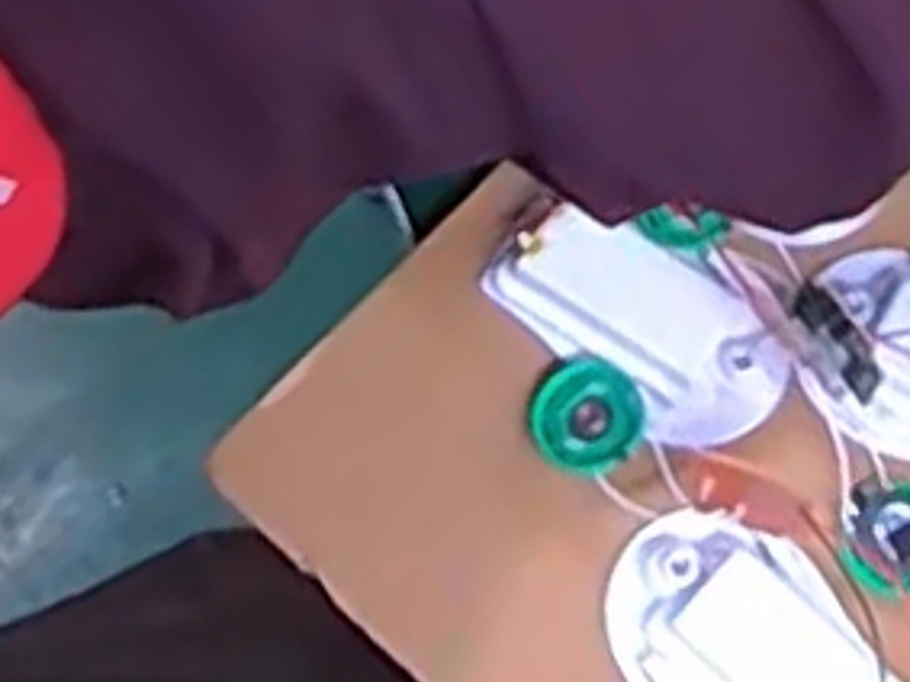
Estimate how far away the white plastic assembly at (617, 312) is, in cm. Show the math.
Endpoints: (535, 226), (761, 425)
Actual size ~ 7.8 cm
Apparent size = sqrt((761 - 535)**2 + (425 - 226)**2) = 301 px
Focal length ~ 1810 px
Depth = focal length * actual size / apparent size = 1810 * 7.8 / 301 = 46.9 cm
